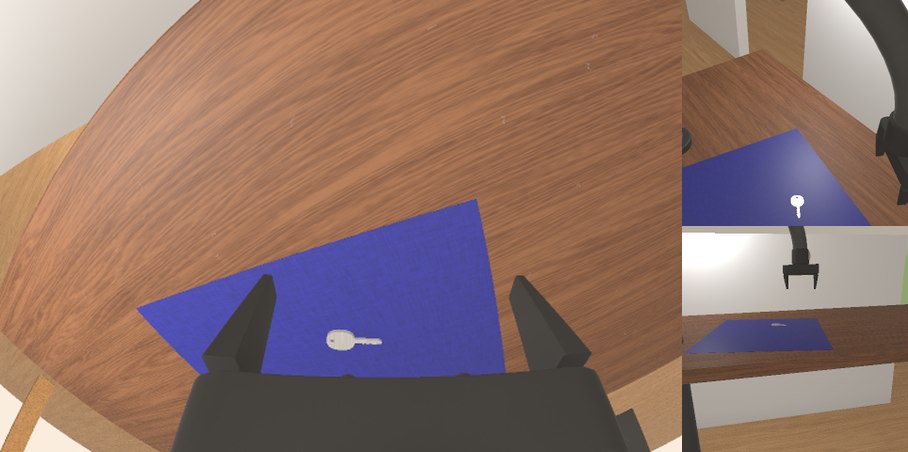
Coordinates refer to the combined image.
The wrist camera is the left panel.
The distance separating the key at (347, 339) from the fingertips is 8 inches.
